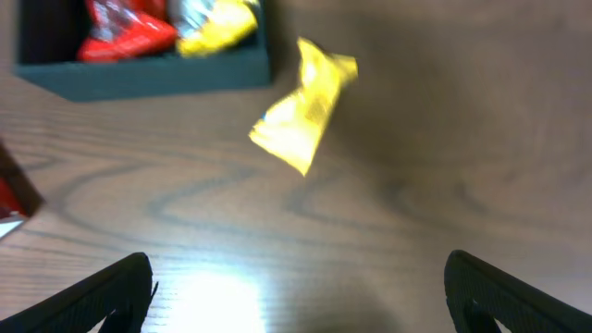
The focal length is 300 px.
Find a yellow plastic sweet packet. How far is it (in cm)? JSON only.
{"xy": [289, 130], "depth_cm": 29.1}
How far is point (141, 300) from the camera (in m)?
0.09
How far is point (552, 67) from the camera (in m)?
0.33
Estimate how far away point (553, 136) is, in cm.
32.1
